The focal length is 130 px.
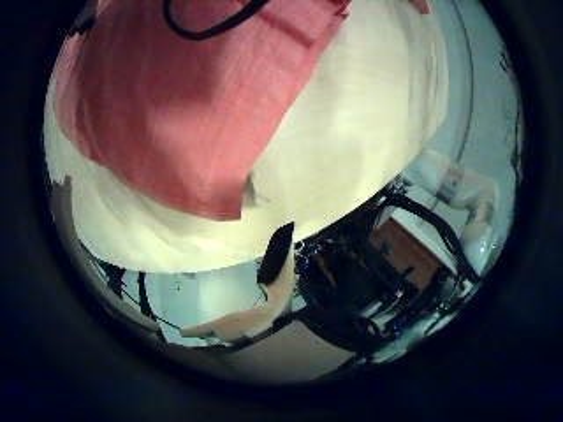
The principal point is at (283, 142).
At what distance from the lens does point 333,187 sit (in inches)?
4.35

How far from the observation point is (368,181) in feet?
0.44

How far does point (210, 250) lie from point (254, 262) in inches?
4.40

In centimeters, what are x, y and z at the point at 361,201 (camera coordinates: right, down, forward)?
(10.0, 7.5, 14.6)

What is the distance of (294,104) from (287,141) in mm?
22

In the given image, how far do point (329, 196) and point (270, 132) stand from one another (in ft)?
0.29

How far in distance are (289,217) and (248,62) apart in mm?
113

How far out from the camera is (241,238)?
9.5 centimetres

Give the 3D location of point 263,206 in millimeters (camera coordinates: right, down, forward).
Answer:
(-15, 46, 90)

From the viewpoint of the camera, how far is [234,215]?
0.06 metres

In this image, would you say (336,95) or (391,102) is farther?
(391,102)

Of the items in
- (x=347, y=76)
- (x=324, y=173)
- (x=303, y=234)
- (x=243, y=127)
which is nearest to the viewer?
(x=243, y=127)

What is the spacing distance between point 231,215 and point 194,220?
0.129 feet

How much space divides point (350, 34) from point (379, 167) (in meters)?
0.14

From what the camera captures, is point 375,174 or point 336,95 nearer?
point 336,95

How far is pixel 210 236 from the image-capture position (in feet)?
0.27

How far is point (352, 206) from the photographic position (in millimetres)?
142

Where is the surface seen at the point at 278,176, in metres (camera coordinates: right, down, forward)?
(-0.003, 0.022, 0.085)

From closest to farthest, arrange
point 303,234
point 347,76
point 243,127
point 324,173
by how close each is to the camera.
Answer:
point 243,127 → point 347,76 → point 324,173 → point 303,234

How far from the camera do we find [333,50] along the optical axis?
0.221 feet

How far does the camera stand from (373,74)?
0.09m

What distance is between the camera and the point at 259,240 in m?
0.10

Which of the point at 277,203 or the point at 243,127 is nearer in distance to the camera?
the point at 243,127
